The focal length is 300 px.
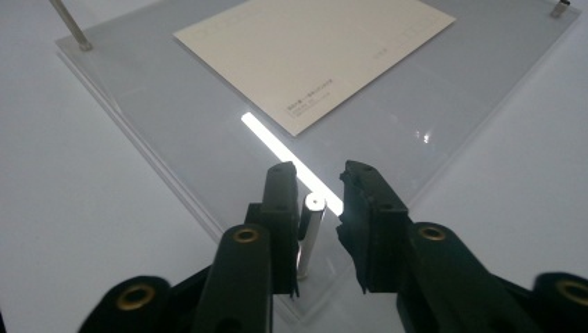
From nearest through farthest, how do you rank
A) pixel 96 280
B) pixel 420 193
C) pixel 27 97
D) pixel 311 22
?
1. pixel 96 280
2. pixel 420 193
3. pixel 27 97
4. pixel 311 22

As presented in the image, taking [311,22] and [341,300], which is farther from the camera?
[311,22]

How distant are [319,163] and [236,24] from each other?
142 mm

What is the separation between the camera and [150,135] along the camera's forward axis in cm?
17.6

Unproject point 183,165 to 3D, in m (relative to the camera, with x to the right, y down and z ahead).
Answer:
(-0.060, -0.001, 0.166)

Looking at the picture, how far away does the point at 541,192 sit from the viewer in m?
0.166

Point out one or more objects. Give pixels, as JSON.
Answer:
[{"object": "small metal post", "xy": [309, 232]}]

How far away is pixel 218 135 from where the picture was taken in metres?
0.178

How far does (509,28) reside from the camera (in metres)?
0.250

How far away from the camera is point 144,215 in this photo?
14.9cm

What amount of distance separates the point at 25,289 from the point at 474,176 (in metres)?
0.227

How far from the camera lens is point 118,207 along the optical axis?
0.151 meters

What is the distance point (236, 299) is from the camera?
0.053 metres

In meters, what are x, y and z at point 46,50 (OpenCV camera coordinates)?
(-0.176, -0.083, 0.213)

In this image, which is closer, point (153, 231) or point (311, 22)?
point (153, 231)

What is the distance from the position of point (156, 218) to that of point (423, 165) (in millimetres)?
147

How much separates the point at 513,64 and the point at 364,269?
23.3cm

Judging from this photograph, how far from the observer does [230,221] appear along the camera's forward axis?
0.150 metres
